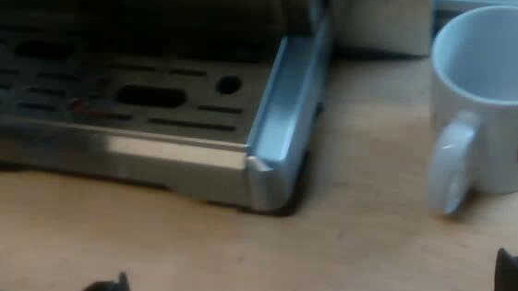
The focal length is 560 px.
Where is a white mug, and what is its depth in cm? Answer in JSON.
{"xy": [503, 103], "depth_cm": 30.3}
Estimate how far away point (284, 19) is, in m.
0.396
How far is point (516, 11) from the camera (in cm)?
33.4
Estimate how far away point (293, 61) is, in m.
0.394
